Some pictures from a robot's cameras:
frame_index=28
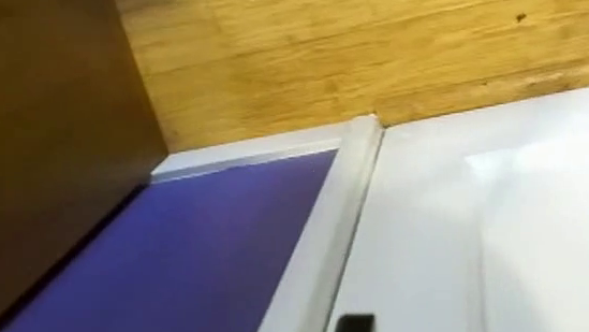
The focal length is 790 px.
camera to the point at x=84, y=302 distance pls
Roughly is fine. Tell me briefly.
About 899 millimeters from the camera.
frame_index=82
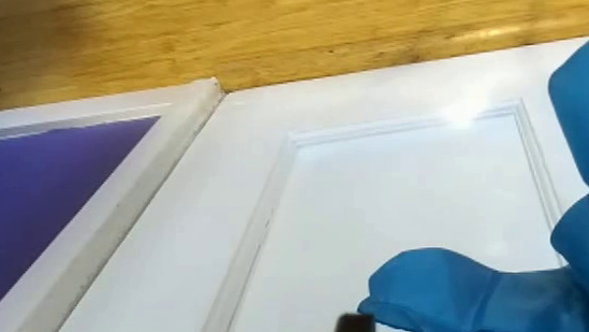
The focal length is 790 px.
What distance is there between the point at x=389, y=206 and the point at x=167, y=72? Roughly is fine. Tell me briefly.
That's roughly 610 millimeters.
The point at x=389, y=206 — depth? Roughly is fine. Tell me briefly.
Its depth is about 779 millimeters.
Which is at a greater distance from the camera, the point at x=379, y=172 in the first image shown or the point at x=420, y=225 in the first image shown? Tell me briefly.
That's the point at x=379, y=172 in the first image shown.
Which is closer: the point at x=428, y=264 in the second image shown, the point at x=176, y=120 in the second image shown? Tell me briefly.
The point at x=428, y=264 in the second image shown is closest.
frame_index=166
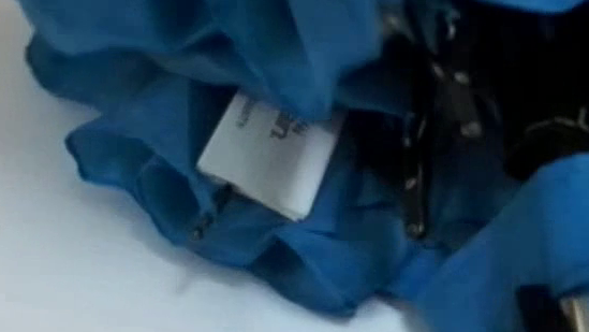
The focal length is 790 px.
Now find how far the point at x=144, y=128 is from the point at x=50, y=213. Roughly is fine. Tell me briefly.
Roughly 47 millimeters.
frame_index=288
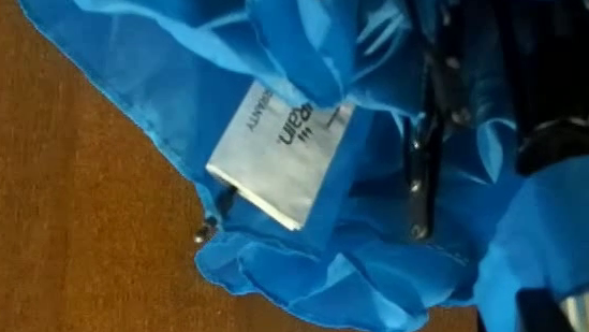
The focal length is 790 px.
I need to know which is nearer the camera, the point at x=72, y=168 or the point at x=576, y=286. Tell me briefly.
The point at x=576, y=286 is the nearer one.
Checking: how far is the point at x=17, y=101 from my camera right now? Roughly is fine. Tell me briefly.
Depth: 483 millimeters.
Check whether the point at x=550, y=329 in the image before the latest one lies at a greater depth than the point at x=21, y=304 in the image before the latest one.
no
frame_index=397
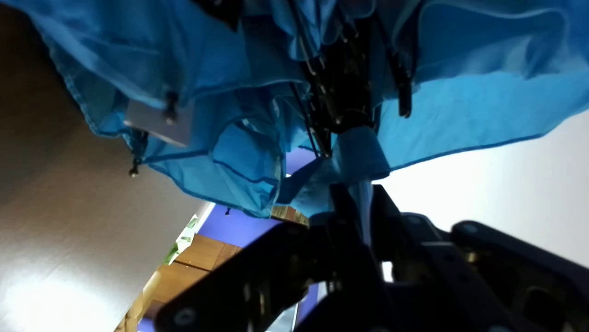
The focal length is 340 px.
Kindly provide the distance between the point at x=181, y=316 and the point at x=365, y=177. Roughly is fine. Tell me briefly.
Straight line: 93 millimeters.
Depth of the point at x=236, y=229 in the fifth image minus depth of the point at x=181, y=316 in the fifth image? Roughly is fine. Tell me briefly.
The point at x=236, y=229 in the fifth image is 4720 millimeters farther back.
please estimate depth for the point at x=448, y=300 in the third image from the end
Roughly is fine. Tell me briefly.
About 178 millimeters.
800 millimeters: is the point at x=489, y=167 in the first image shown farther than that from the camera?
yes
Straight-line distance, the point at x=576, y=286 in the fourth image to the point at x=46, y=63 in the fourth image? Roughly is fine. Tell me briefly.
~405 millimeters
